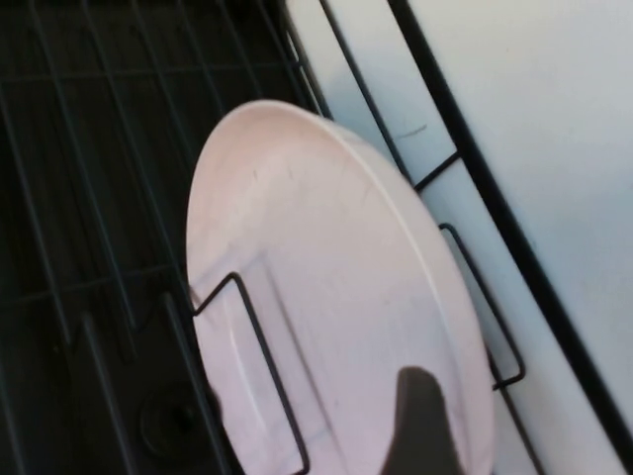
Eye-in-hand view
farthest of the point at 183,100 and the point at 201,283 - The point at 183,100
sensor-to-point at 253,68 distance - 43 cm
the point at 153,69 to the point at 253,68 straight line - 7 cm
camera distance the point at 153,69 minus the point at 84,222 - 6 cm
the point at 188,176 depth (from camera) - 37 cm
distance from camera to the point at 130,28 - 40 cm
